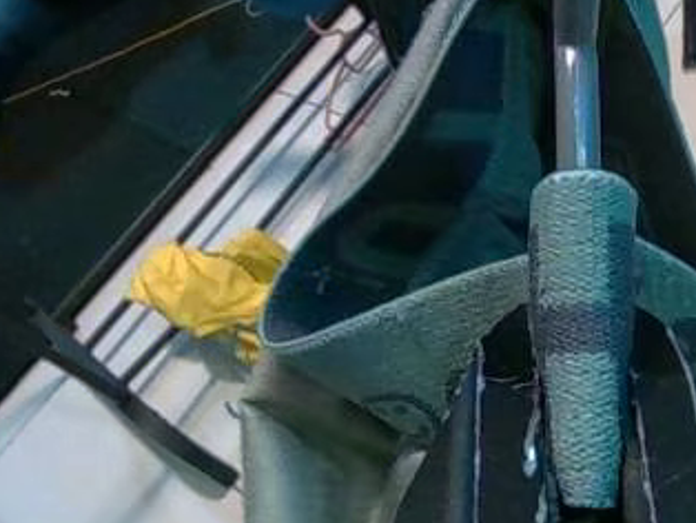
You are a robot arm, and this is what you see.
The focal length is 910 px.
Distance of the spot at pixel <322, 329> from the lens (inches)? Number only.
5.4
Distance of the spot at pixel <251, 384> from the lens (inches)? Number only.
5.8
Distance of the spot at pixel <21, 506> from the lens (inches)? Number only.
45.8
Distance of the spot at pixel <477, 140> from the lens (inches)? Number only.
5.2
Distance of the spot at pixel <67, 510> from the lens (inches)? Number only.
44.3
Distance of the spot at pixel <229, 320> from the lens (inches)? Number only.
41.1
